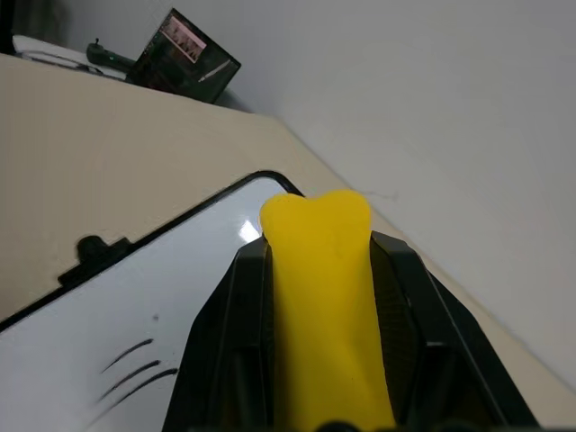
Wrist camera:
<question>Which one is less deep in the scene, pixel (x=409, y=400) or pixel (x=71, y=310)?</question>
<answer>pixel (x=409, y=400)</answer>
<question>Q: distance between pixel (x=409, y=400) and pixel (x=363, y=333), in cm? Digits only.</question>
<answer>2.0</answer>
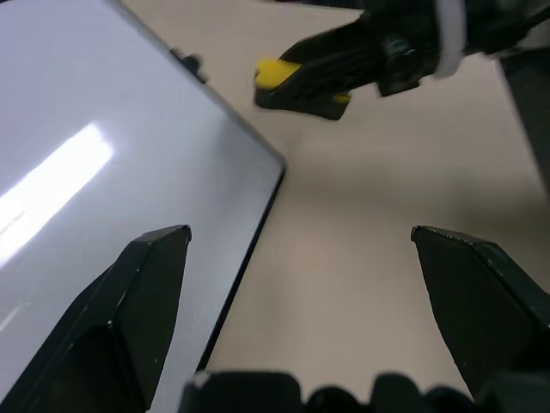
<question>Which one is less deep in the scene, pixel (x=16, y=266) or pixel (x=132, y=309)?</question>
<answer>pixel (x=132, y=309)</answer>
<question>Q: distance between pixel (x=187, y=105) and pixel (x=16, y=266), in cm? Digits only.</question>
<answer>14.6</answer>
